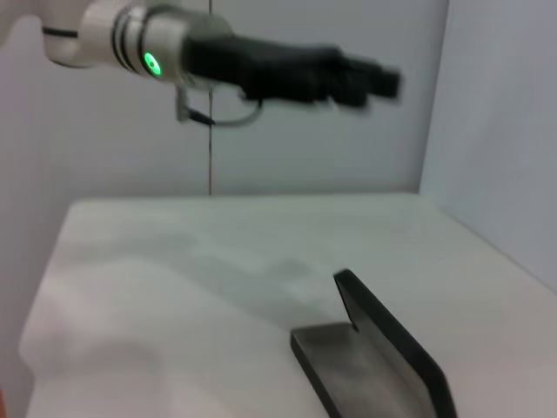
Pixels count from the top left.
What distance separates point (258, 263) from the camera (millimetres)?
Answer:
651 mm
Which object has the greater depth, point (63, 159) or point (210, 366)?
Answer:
point (63, 159)
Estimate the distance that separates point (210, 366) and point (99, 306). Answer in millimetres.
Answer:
146 mm
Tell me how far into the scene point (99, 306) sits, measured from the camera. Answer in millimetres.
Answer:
539 mm
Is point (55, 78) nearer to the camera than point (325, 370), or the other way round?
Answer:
point (325, 370)
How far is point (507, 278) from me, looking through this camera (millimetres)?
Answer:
693 mm
